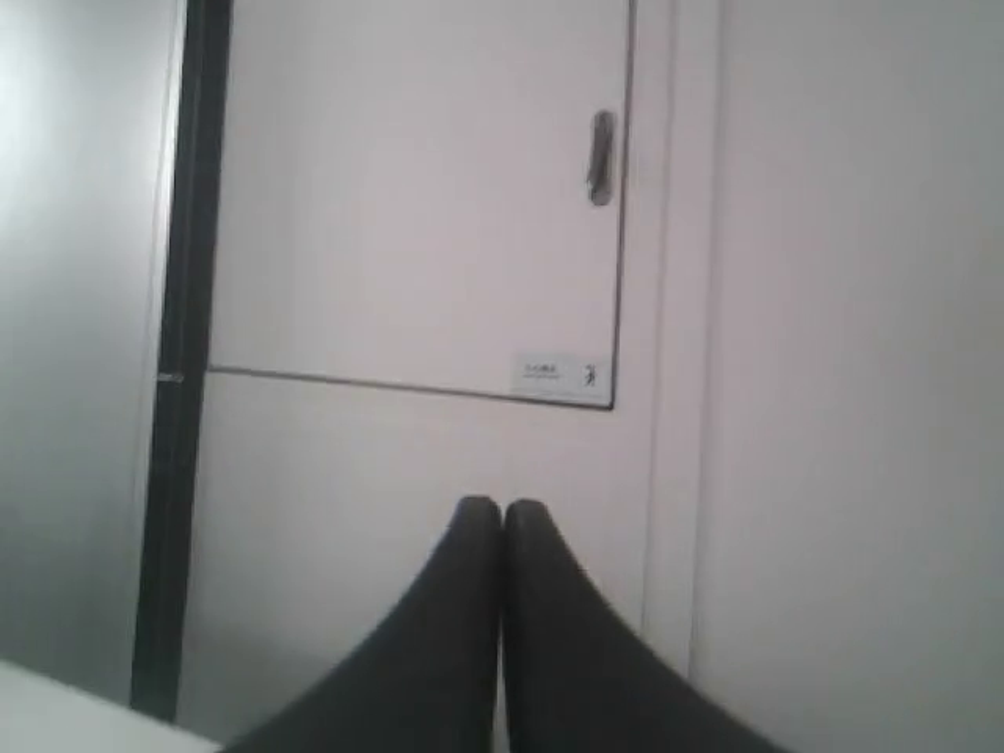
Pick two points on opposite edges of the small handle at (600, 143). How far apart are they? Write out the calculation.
True size ≈ 14.4 cm
Edge pixels: (599, 206), (602, 110)
Apparent size = √((602 - 599)² + (206 - 110)²) = 96 px
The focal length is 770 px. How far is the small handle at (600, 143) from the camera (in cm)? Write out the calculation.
Depth = focal length · true size / apparent size = 770 · 14.4 / 96 = 115.5 cm
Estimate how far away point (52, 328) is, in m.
1.591
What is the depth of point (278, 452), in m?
1.415
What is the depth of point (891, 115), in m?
1.053
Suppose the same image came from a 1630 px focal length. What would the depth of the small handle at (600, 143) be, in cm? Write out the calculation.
Depth = focal length · true size / apparent size = 1630 · 14.4 / 96 = 244.5 cm
